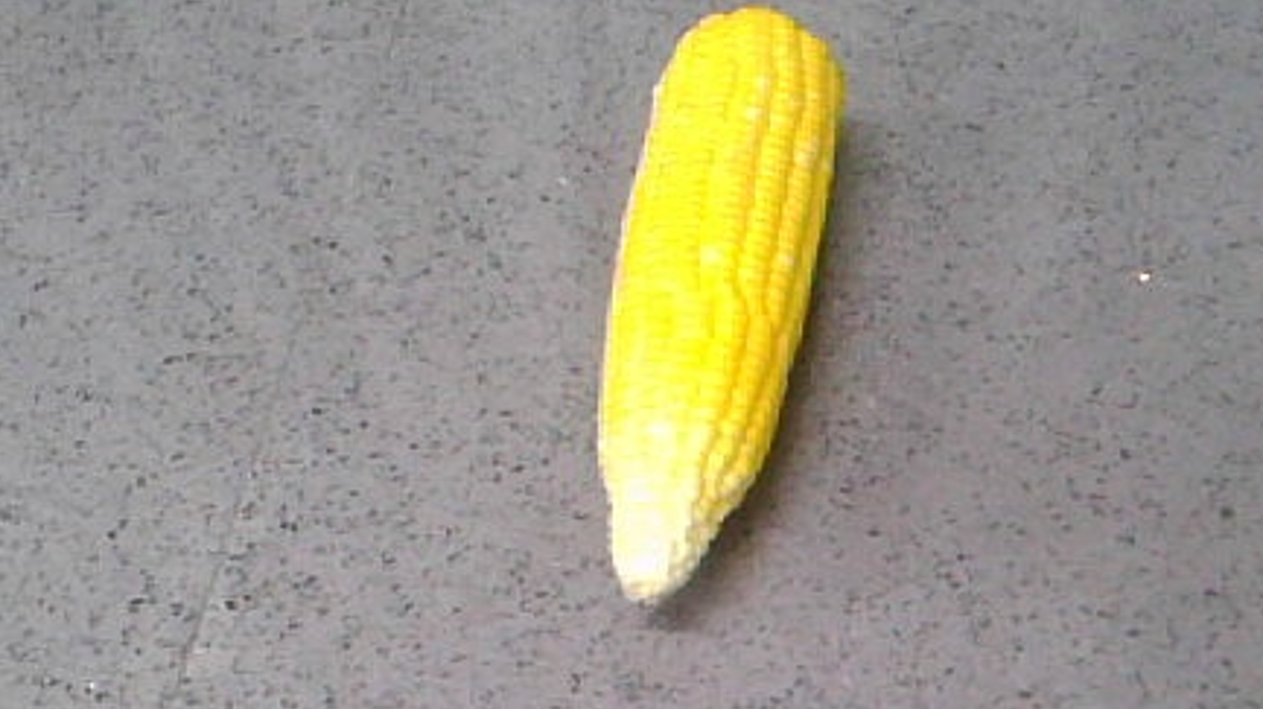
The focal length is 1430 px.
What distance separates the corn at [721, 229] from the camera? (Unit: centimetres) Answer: Roughly 34.2 centimetres
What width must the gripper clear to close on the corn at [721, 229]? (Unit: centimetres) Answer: Roughly 4.5 centimetres
